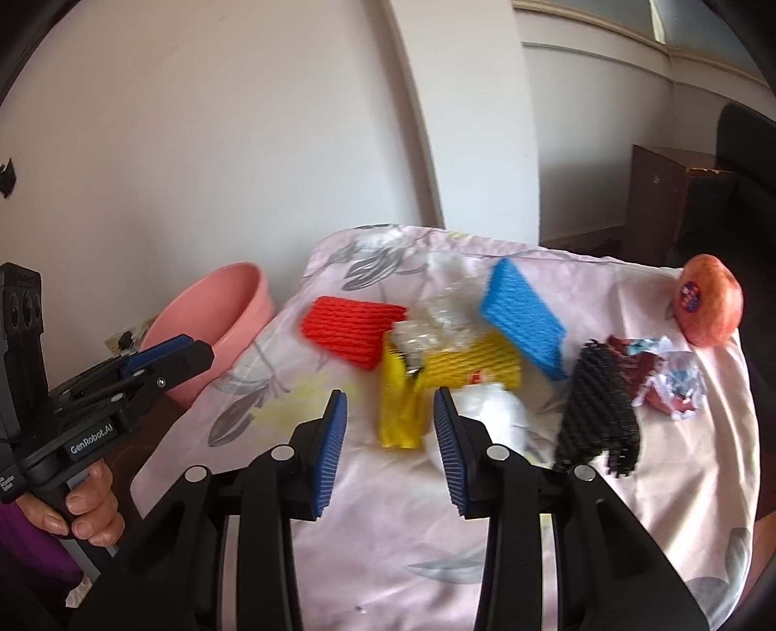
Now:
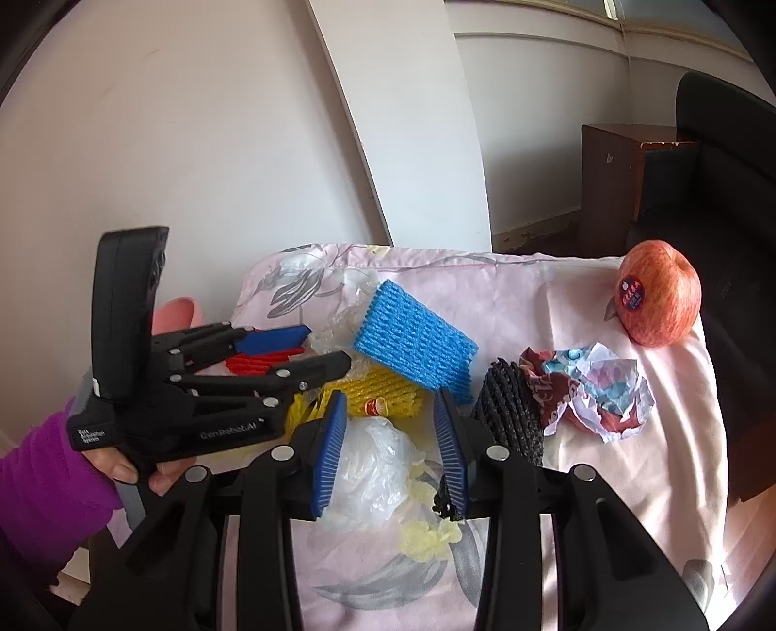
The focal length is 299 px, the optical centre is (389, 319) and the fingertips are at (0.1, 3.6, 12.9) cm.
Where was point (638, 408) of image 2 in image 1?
[694, 395]
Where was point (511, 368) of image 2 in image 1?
[604, 348]
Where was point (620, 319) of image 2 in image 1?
[677, 319]
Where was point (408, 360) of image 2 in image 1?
[521, 333]
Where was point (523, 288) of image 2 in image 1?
[598, 285]
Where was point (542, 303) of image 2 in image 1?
[614, 300]
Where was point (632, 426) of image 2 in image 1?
[691, 408]
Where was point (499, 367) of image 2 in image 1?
[594, 346]
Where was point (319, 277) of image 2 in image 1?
[399, 256]
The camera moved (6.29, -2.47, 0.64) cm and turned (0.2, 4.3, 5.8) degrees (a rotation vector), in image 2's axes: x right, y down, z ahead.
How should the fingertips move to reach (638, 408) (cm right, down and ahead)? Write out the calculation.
In image 1: (694, 395)
Lens distortion: too large to triangulate
Depth: about 14.1 cm
Right of the camera: about 16.7 cm
Down from the camera: about 6.0 cm
From the fingertips = (right, down, depth) - fingertips = (16.7, 6.0, 14.1) - (0.1, 3.6, 12.9) = (16.6, 2.4, 1.2) cm
Between the fingers? no
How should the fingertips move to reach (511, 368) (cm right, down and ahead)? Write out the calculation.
In image 1: (604, 348)
Lens distortion: too large to triangulate
Depth: about 17.4 cm
Right of the camera: about 7.6 cm
Down from the camera: about 3.1 cm
From the fingertips = (right, down, depth) - fingertips = (7.6, 3.1, 17.4) - (0.1, 3.6, 12.9) = (7.5, -0.5, 4.5) cm
Between the fingers? no
